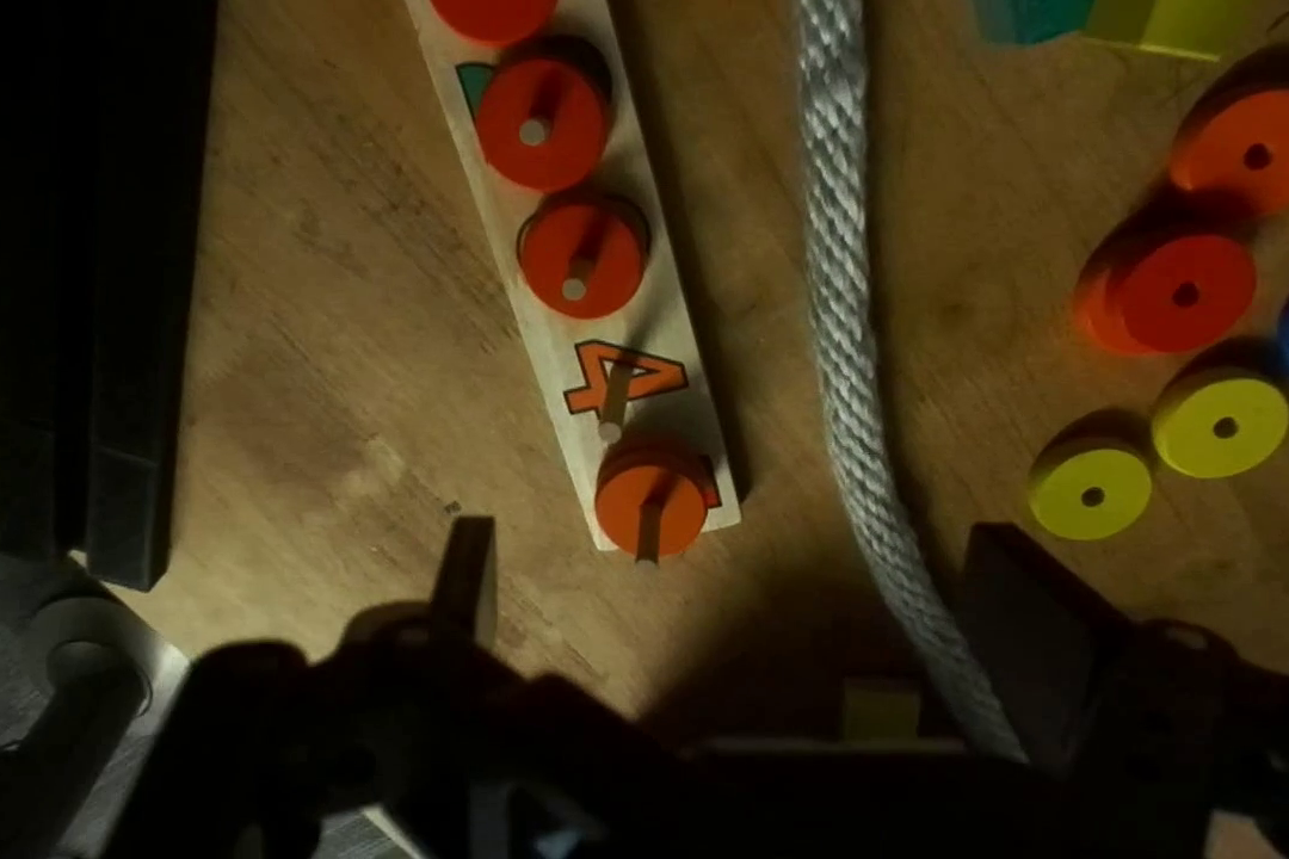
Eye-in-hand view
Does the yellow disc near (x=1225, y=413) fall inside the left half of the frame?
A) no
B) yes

A

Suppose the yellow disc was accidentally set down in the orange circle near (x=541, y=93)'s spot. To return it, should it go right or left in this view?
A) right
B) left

A

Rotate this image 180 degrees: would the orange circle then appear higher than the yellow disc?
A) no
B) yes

A

